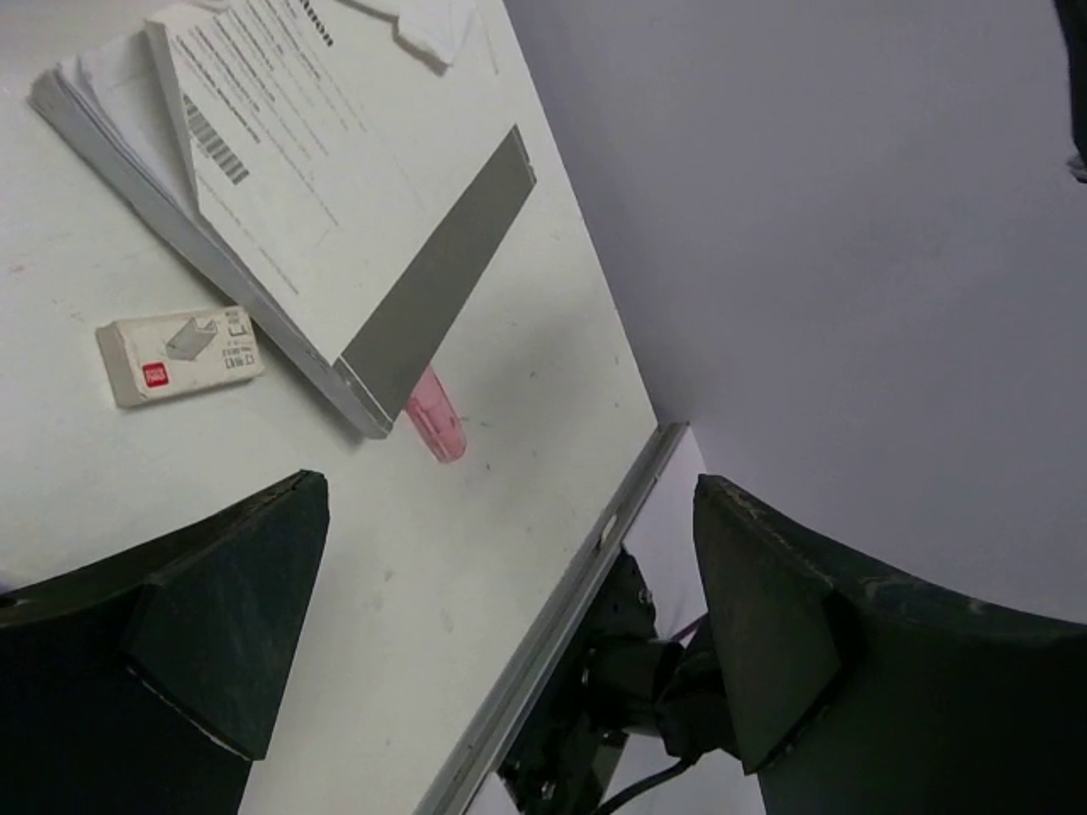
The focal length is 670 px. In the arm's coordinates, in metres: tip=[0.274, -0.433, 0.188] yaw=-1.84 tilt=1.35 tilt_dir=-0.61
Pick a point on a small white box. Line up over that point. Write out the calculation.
Small white box: at (160, 357)
Going straight down, the gripper lands at: (131, 532)
Offset right in the image ≈ -0.009 m (as if seen from straight overhead; perspective puts the point's pixel right of the landing spot)
Offset up in the image ≈ 0.062 m
Image right, in the arm's axes = (cos(yaw), sin(yaw)) = (cos(-1.84), sin(-1.84)) = (-0.266, -0.964)
Image up, in the arm's axes = (-sin(yaw), cos(yaw)) = (0.964, -0.266)
Move = offset right · image right + offset up · image up = -0.009 · (-0.266, -0.964) + 0.062 · (0.964, -0.266) = (0.062, -0.008) m
New position = tip + move = (0.274, -0.433) + (0.062, -0.008) = (0.336, -0.441) m
Distance to move = √(0.062² + (-0.008)²) = 0.063 m
Lined up already (within 0.02 m)? 0.063 ≥ 0.02, so no
